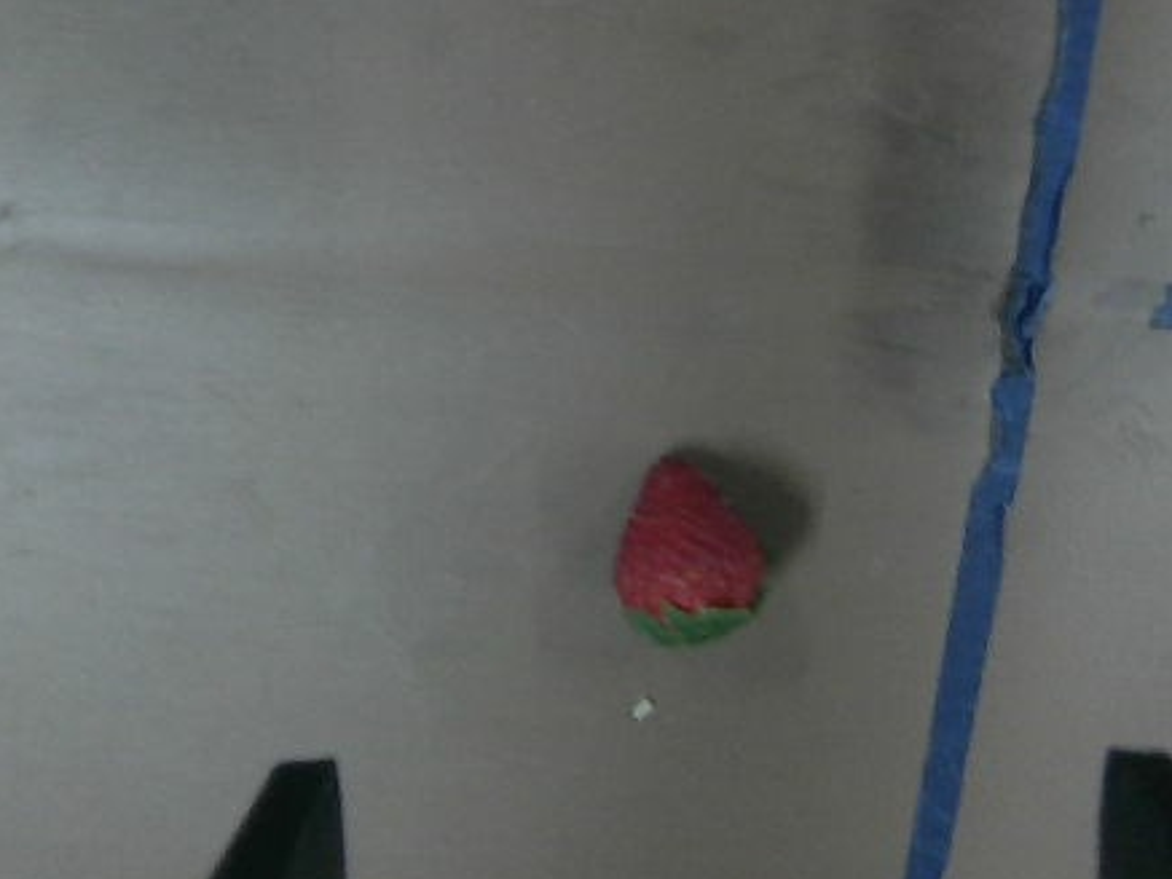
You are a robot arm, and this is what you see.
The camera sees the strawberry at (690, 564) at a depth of 8.9 in.
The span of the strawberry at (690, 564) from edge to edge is 1.1 in.
